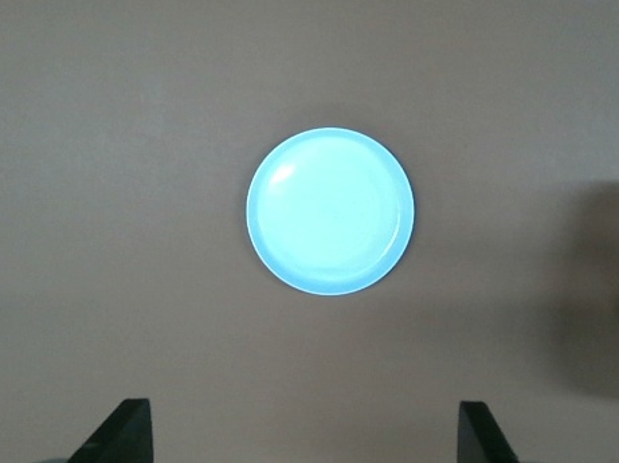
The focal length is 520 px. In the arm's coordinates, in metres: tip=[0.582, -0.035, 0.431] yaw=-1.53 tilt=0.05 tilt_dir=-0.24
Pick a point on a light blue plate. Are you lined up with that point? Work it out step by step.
Light blue plate: pixel (330, 197)
Where the gripper would land: (324, 271)
Offset right in the image ≈ 0.008 m
Offset up in the image ≈ 0.084 m
Image right, in the arm's axes = (cos(yaw), sin(yaw)) = (cos(-1.53), sin(-1.53)) = (0.041, -0.999)
Image up, in the arm's axes = (-sin(yaw), cos(yaw)) = (0.999, 0.041)
Move = offset right * image right + offset up * image up = 0.008 * (0.041, -0.999) + 0.084 * (0.999, 0.041) = (0.084, -0.005) m
Goal = tip + move = (0.582, -0.035) + (0.084, -0.005) = (0.666, -0.040) m
Length of the move = sqrt(0.084^2 + (-0.005)^2) = 0.084 m
Lined up (within 0.02 m)? 0.084 >= 0.02, so no
